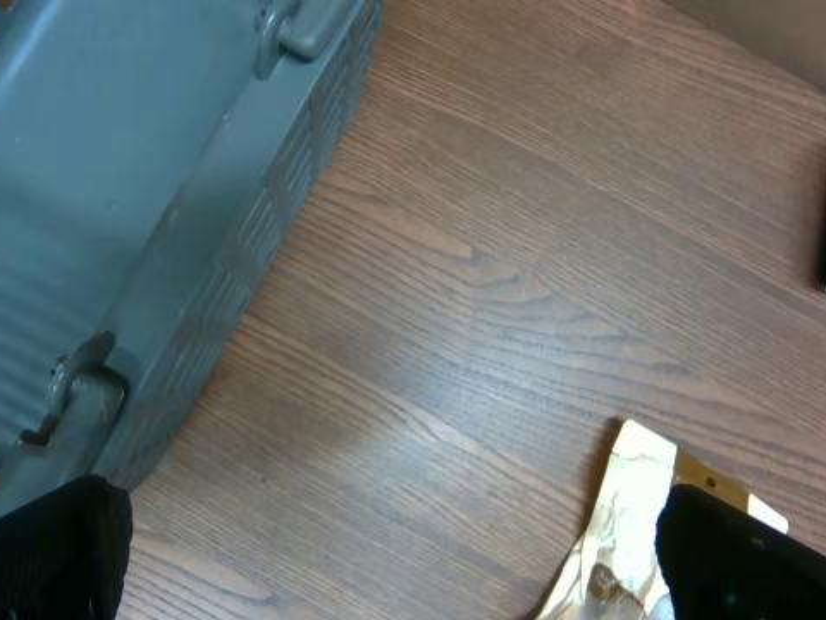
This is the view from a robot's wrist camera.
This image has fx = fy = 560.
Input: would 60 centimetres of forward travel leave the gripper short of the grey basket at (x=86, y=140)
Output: no
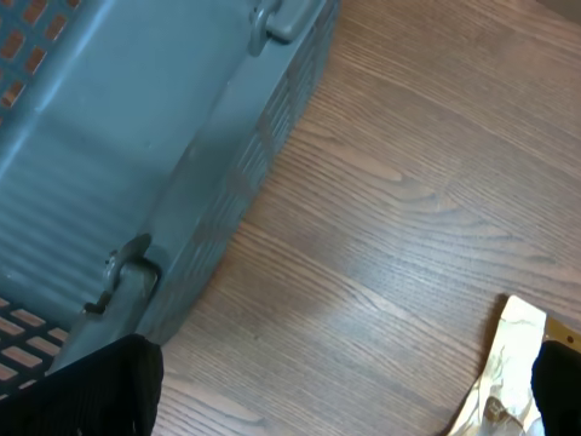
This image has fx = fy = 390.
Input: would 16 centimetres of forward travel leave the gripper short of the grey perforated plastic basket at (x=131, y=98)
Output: yes
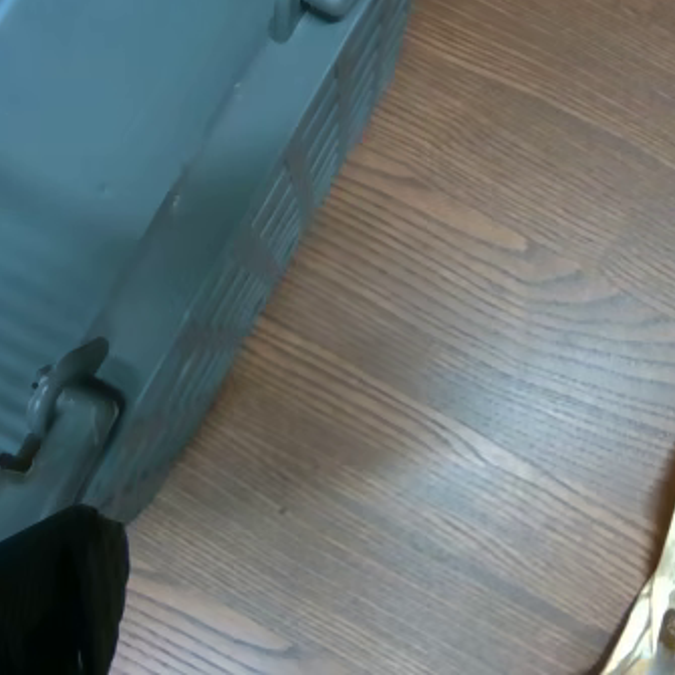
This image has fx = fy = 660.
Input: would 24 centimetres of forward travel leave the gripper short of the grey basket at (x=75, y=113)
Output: yes
